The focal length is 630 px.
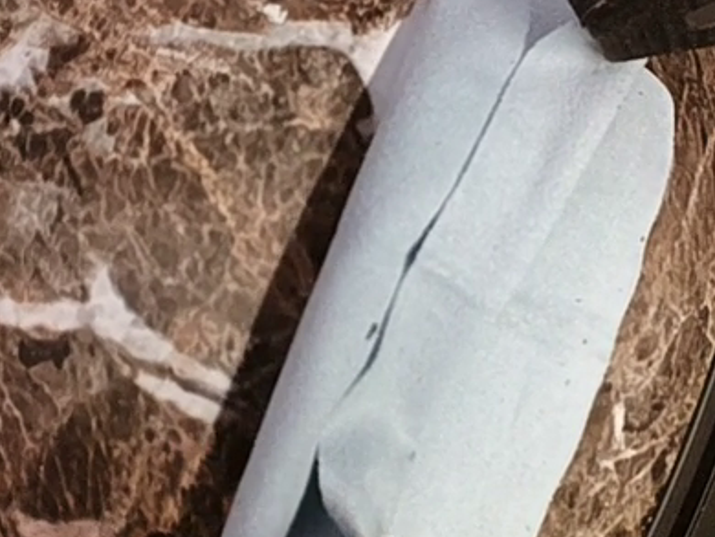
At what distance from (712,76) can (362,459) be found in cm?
13.4

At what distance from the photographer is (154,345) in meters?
0.10

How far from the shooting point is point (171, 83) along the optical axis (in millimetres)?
98

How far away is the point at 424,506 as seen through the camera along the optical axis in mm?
111

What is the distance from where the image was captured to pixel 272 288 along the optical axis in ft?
0.34

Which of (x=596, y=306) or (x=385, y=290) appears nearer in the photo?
(x=385, y=290)

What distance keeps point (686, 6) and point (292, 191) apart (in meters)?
0.07

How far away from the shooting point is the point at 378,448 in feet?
0.34

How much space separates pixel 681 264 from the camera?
0.14m

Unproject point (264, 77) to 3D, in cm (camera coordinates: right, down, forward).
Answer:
(-1.6, -3.3, 10.4)

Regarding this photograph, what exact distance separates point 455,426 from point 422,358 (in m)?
0.02

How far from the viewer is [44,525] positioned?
90 mm

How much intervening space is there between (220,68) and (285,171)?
2.1cm

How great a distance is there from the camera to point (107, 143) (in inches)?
3.72

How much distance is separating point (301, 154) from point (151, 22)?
0.113 ft

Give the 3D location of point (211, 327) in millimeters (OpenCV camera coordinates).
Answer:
(-24, 10, 101)

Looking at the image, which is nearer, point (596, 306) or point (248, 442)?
point (248, 442)

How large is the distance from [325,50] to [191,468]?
0.08 meters

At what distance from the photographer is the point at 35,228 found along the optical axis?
0.09 metres

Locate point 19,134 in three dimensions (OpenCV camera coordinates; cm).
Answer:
(-5.4, -2.1, 8.9)

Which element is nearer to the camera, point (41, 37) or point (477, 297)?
point (41, 37)
